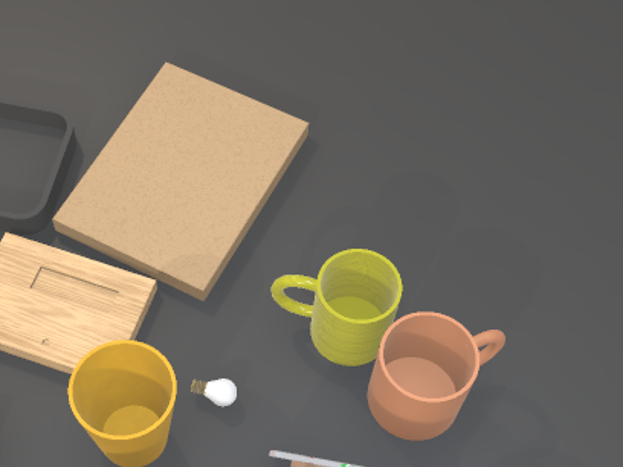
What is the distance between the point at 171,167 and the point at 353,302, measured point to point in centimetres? about 21cm
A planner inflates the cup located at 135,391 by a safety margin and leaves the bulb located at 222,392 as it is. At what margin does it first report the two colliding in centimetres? about 3cm
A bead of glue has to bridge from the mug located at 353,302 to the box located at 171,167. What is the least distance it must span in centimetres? about 6cm
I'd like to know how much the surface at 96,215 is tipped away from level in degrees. about 0 deg
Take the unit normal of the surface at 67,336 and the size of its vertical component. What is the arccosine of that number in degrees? about 0 deg
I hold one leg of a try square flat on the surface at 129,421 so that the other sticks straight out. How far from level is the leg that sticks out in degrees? about 90 deg
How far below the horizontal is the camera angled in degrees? about 58 deg
